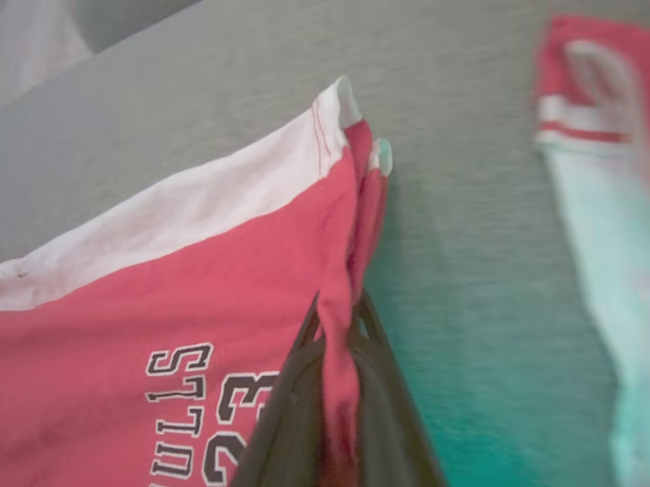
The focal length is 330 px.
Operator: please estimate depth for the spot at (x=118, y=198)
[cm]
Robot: 17.6cm
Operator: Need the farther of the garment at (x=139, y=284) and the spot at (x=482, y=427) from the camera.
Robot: the garment at (x=139, y=284)
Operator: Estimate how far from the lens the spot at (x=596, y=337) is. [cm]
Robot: 9.1cm
